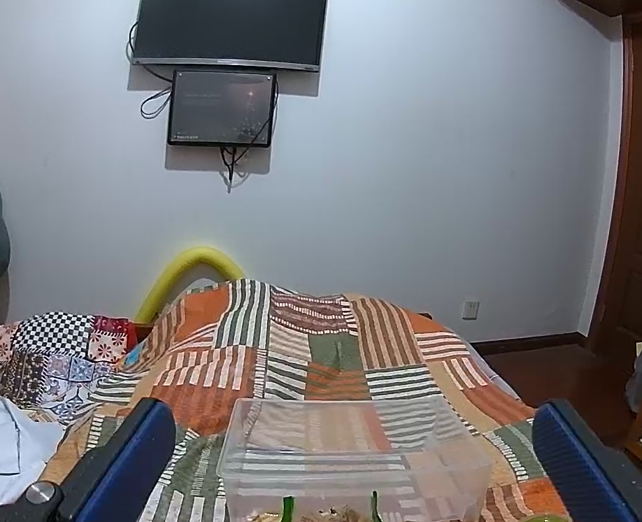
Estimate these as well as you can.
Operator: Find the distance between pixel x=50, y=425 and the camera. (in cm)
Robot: 67.7 centimeters
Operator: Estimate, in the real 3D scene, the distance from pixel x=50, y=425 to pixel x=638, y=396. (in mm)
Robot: 2073 millimeters
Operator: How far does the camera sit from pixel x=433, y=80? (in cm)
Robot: 171.6 centimeters
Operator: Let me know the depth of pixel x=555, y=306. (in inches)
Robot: 86.1 inches
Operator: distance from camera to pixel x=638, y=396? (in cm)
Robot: 142.6 centimeters
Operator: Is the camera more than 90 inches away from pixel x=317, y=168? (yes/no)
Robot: No
